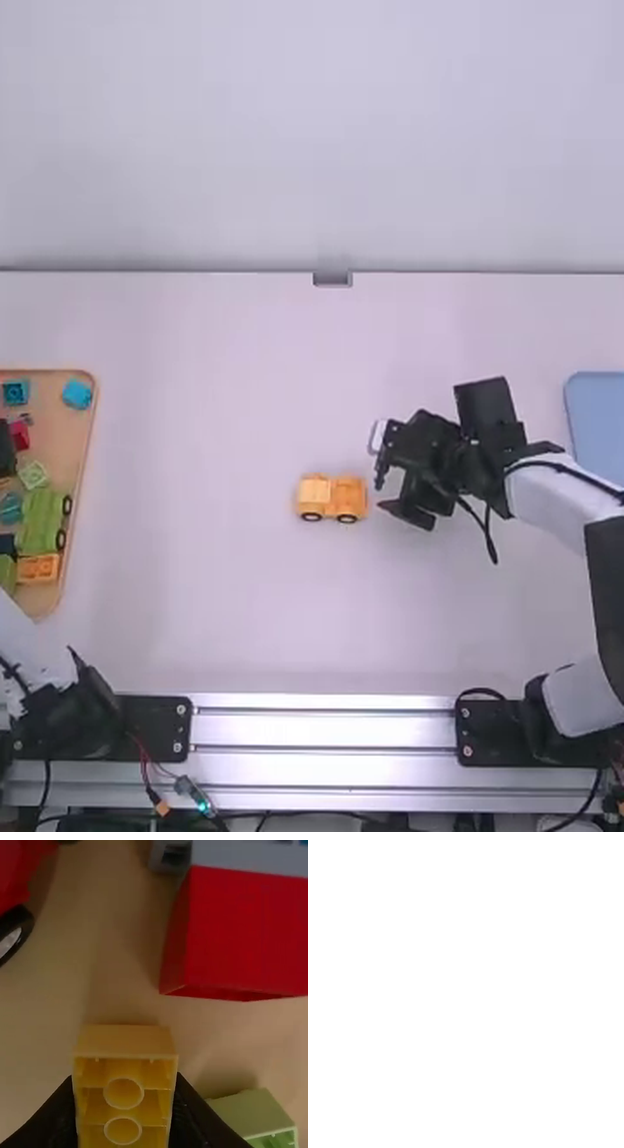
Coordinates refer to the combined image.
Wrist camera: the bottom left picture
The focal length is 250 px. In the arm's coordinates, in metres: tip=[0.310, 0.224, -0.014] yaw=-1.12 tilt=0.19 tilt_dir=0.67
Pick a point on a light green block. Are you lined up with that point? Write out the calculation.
Light green block: at (253, 1116)
Spot straight below the gripper: (125, 1087)
Offset right in the image ≈ 0.045 m
Offset up in the image ≈ -0.007 m
Image right, in the arm's axes = (cos(yaw), sin(yaw)) = (cos(-1.12), sin(-1.12)) = (0.436, -0.900)
Image up, in the arm's axes = (-sin(yaw), cos(yaw)) = (0.900, 0.436)
Move = offset right * image right + offset up * image up = 0.045 * (0.436, -0.900) + (-0.007) * (0.900, 0.436) = (0.013, -0.044) m
Goal = tip + move = (0.310, 0.224) + (0.013, -0.044) = (0.323, 0.180) m
Distance to move = sqrt(0.013^2 + (-0.044)^2) = 0.046 m
Lined up (within 0.02 m)? 0.046 >= 0.02, so no
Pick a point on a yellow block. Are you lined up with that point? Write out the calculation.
Yellow block: at (125, 1042)
Spot straight below the gripper: (125, 1087)
Offset right in the image ≈ 0.000 m
Offset up in the image ≈ 0.023 m
Image right, in the arm's axes = (cos(yaw), sin(yaw)) = (cos(-1.12), sin(-1.12)) = (0.436, -0.900)
Image up, in the arm's axes = (-sin(yaw), cos(yaw)) = (0.900, 0.436)
Move = offset right * image right + offset up * image up = 0.000 * (0.436, -0.900) + 0.023 * (0.900, 0.436) = (0.021, 0.010) m
Goal = tip + move = (0.310, 0.224) + (0.021, 0.010) = (0.331, 0.234) m
Distance to move = sqrt(0.021^2 + 0.010^2) = 0.023 m
Lined up (within 0.02 m)? 0.023 >= 0.02, so no
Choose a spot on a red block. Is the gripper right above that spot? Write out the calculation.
Red block: at (247, 933)
Spot straight below the gripper: (125, 1087)
Offset right in the image ≈ 0.030 m
Offset up in the image ≈ 0.058 m
Image right, in the arm's axes = (cos(yaw), sin(yaw)) = (cos(-1.12), sin(-1.12)) = (0.436, -0.900)
Image up, in the arm's axes = (-sin(yaw), cos(yaw)) = (0.900, 0.436)
Move = offset right * image right + offset up * image up = 0.030 * (0.436, -0.900) + 0.058 * (0.900, 0.436) = (0.065, -0.002) m
Goal = tip + move = (0.310, 0.224) + (0.065, -0.002) = (0.375, 0.222) m
Distance to move = sqrt(0.065^2 + (-0.002)^2) = 0.065 m
Lined up (within 0.02 m)? 0.065 >= 0.02, so no
